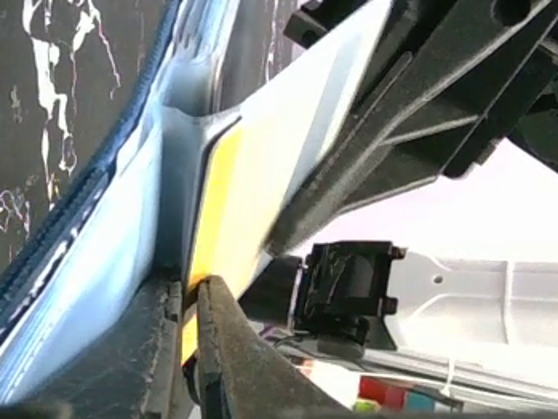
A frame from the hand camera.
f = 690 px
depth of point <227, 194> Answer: ~13.4 cm
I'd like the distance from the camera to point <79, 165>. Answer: ~27.5 cm
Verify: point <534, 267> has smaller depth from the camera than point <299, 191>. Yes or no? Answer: No
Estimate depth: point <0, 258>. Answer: ~22.7 cm
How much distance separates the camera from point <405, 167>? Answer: ~21.6 cm
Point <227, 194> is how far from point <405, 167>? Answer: ~9.5 cm
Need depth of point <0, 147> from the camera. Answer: ~21.4 cm
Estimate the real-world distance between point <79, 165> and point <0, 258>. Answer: ~6.1 cm
